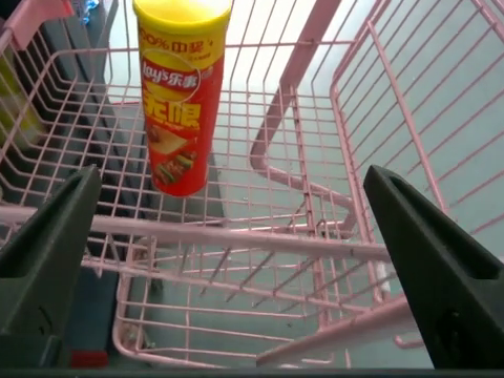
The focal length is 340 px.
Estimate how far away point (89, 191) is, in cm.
11.4
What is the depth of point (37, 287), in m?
0.077
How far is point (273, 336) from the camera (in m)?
0.859
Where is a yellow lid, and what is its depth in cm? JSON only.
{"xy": [179, 16], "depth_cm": 21.9}
